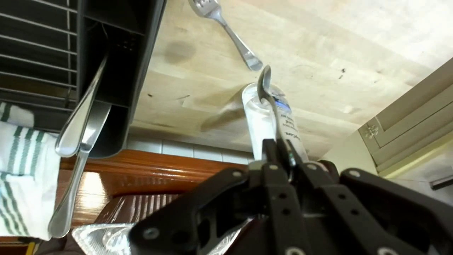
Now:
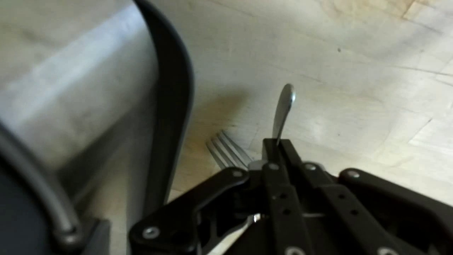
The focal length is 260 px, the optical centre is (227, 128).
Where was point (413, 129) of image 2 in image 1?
out of view
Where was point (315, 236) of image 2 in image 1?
on the gripper
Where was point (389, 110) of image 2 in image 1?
out of view
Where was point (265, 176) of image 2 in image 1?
on the gripper
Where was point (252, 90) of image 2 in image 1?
out of view
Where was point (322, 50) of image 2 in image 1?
out of view
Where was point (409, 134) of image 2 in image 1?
out of view
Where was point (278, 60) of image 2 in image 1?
out of view
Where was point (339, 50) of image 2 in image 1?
out of view
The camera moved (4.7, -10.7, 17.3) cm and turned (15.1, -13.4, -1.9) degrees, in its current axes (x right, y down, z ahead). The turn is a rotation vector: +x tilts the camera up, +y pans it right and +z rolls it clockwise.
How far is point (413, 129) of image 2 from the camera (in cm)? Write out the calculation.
Match in image 1: out of view, so can't triangulate
Depth ≈ 17.7 cm
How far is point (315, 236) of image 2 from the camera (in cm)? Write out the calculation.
Match in image 1: it moves with the camera, so can't triangulate
Depth ≈ 8.5 cm
